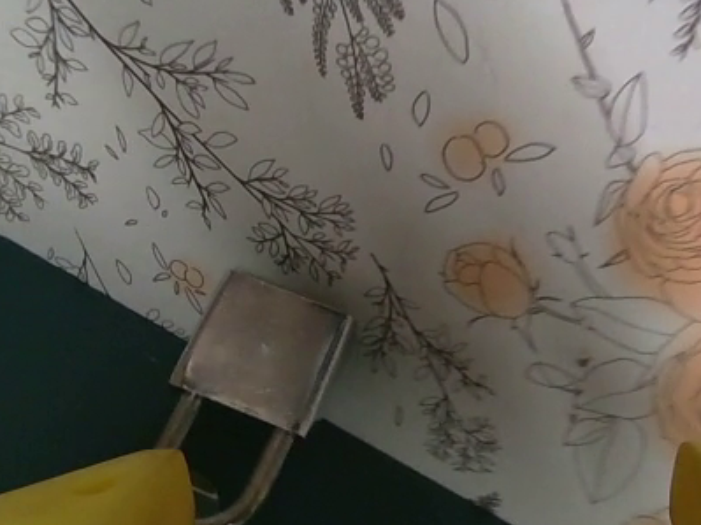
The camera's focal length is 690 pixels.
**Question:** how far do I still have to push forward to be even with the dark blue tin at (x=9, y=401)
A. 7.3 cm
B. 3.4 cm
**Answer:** B.

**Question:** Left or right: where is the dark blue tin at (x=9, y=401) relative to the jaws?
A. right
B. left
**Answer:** B.

